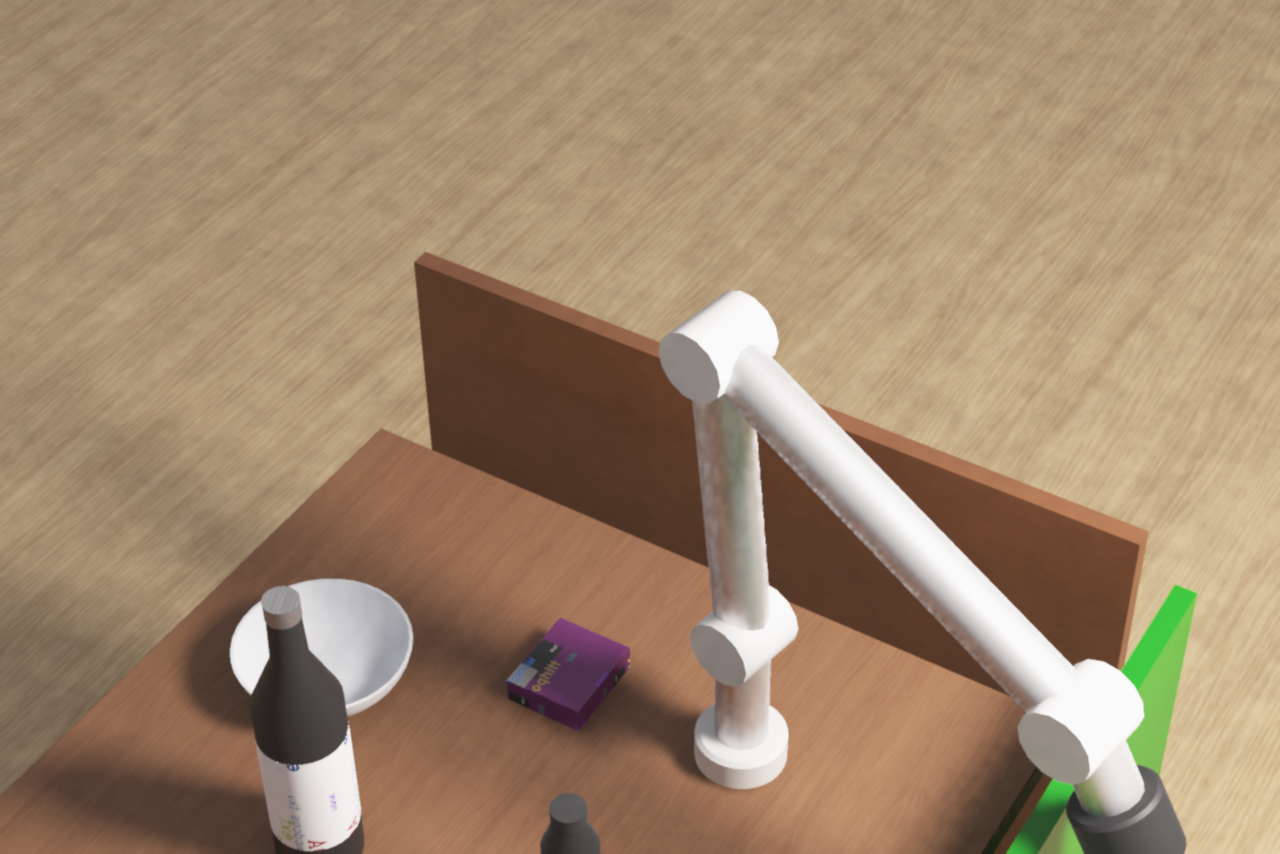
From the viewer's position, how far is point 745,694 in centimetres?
201.7

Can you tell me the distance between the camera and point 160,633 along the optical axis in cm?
307.5

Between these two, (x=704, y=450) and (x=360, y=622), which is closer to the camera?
(x=704, y=450)

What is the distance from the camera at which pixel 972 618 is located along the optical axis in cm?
171.9

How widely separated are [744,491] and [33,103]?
244.0 cm

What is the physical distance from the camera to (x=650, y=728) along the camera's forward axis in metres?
2.131

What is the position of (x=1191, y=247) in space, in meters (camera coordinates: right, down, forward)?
(0.845, -0.275, 3.651)

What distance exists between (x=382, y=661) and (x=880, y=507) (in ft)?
2.028

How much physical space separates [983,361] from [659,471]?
1.184m

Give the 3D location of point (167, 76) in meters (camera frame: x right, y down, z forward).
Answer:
(-0.799, -0.593, 4.034)

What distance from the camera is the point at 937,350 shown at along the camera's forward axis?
11.407ft

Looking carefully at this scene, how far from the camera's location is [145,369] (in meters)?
3.466

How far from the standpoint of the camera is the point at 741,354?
1791 mm

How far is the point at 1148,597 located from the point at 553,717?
3.993 ft

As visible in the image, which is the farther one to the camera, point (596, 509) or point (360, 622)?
point (596, 509)

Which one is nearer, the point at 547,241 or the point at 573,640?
the point at 573,640

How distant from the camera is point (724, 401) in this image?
5.976ft
